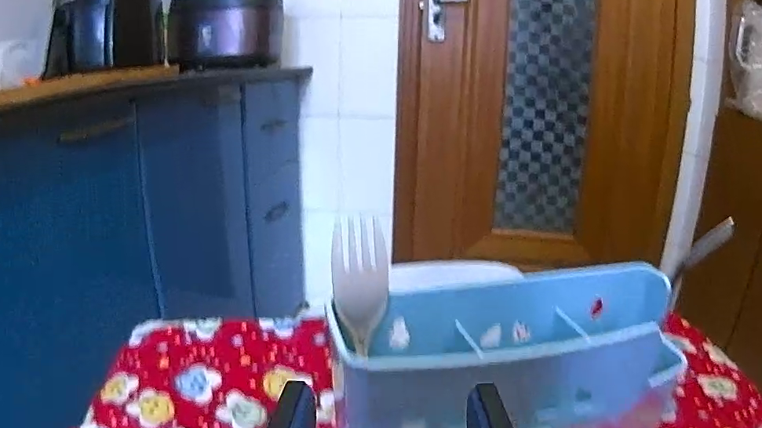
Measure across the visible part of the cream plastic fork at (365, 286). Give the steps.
True span ≈ 2.5 cm
Endpoints: (332, 286), (388, 286)
Apparent span = 388 - 332 = 56 px
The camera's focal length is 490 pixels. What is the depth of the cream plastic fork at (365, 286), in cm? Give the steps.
Depth = focal length · true span / apparent span = 490 · 2.5 / 56 = 21.9 cm
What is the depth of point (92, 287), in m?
0.589
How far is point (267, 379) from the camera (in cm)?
37.7
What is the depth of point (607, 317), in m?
0.274
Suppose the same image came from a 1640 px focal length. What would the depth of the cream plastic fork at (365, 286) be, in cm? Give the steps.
Depth = focal length · true span / apparent span = 1640 · 2.5 / 56 = 73.2 cm
